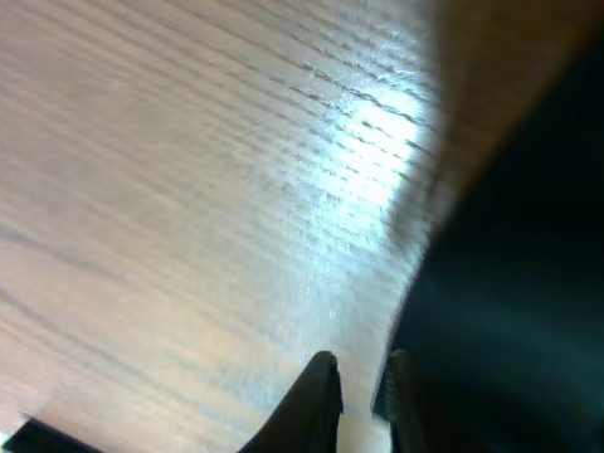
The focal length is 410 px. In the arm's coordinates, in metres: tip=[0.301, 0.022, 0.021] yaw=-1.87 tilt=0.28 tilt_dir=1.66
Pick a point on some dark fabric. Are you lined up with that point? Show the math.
Dark fabric: at (581, 313)
Where the gripper would land: (389, 283)
Gap right in the image ≈ 0.053 m
Gap up in the image ≈ 0.002 m
Image right, in the arm's axes = (cos(yaw), sin(yaw)) = (cos(-1.87), sin(-1.87)) = (-0.295, -0.956)
Image up, in the arm's axes = (-sin(yaw), cos(yaw)) = (0.956, -0.295)
Move = gap right × image right + gap up × image up = 0.053 × (-0.295, -0.956) + 0.002 × (0.956, -0.295) = (-0.014, -0.051) m
Goal = tip + move = (0.301, 0.022) + (-0.014, -0.051) = (0.287, -0.029) m
Length of the move = √((-0.014)² + (-0.051)²) = 0.053 m
Lined up (within 0.02 m)? 0.053 ≥ 0.02, so no
